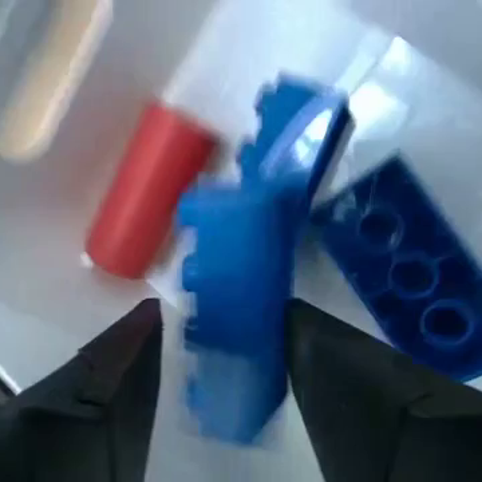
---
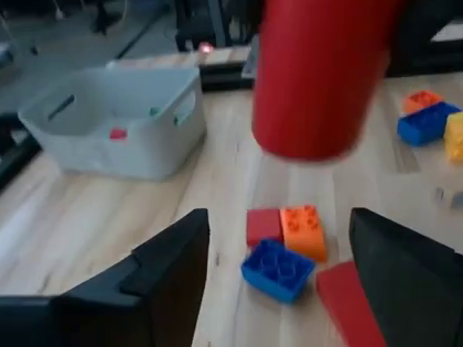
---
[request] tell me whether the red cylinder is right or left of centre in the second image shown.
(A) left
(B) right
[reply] (B)
